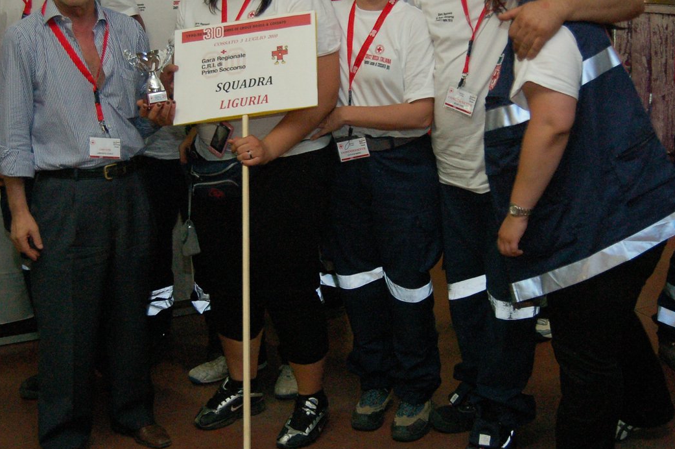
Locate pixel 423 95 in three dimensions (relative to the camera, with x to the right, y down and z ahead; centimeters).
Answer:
(27, -41, 262)

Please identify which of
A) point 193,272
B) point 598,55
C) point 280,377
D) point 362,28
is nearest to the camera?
point 598,55

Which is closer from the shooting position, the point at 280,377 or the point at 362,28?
the point at 362,28

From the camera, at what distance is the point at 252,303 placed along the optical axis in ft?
9.36

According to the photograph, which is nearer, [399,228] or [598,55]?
[598,55]

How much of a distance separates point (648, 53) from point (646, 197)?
425cm

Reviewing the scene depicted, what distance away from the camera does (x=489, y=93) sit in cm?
232

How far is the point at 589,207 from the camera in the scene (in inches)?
87.0

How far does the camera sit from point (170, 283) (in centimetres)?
355

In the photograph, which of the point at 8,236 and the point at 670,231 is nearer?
the point at 670,231

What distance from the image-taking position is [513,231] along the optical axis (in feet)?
7.46

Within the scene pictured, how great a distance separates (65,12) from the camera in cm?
261

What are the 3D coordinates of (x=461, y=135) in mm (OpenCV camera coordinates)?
(389, -279, 2611)

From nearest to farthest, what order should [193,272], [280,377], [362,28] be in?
[362,28], [280,377], [193,272]

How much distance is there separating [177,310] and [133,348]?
129 centimetres

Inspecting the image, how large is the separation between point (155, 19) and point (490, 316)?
1.75 metres

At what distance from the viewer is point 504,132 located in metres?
2.29

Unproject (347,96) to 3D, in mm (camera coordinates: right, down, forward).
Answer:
(32, -419, 2720)

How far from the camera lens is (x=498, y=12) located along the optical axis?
2.47 meters

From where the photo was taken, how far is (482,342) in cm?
282

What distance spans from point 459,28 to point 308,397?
1345 mm

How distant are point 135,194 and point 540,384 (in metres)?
1.69

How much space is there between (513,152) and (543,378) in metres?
1.33
